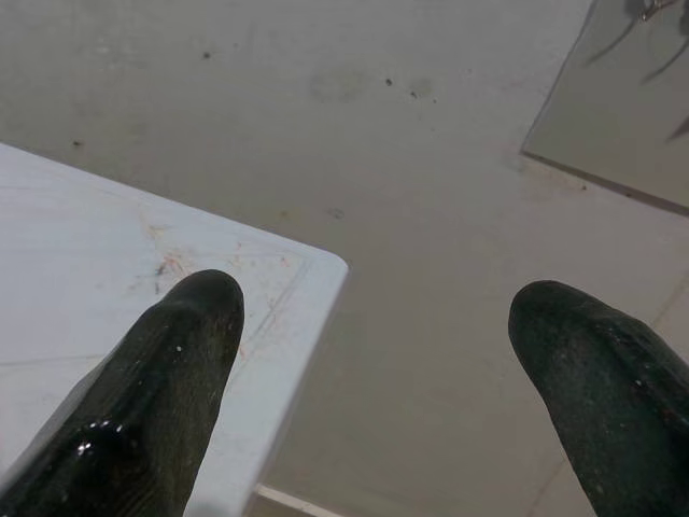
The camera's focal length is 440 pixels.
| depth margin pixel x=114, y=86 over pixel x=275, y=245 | 21.7 centimeters |
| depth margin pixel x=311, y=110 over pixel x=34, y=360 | 35.6 centimeters |
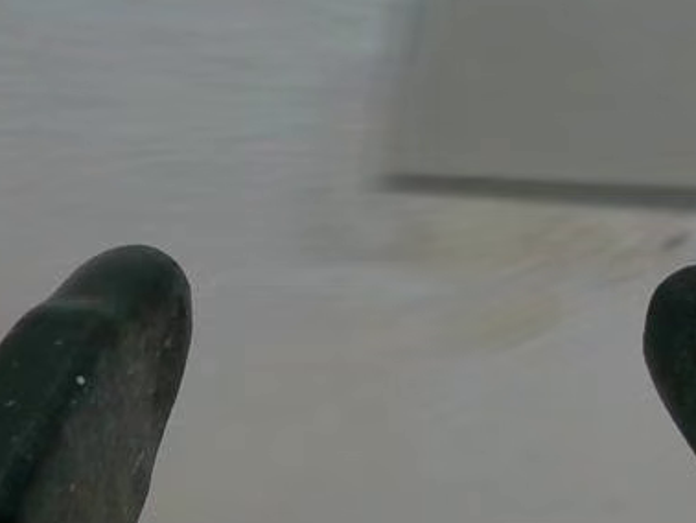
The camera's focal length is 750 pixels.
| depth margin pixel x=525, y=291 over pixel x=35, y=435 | 15.2 centimeters |
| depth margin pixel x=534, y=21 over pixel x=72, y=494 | 10.2 centimeters |
